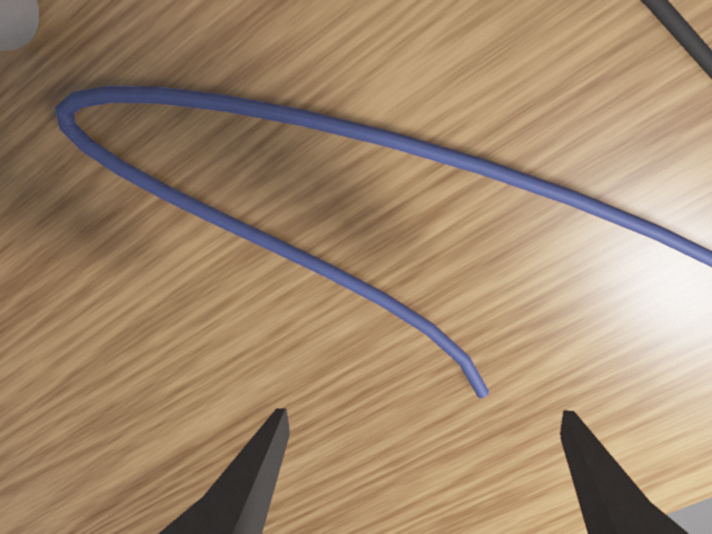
Input: Please tell me if, in the camera image, the end effector must shift up or down to be aimed at the spot at (80, 137).
Output: Up
Input: Compute the lateral displacement of the spot at (411, 358) from the center of the fingertips. (Unit: inches)
Output: Left by 0.2 inches
Input: What's the forward offset of the spot at (411, 358) from the fingertips along the tool axis? (Unit: inches)
Output: 2.6 inches
Input: is the spot at (80, 137) on the gripper's right side
Answer yes or no.
Output: No
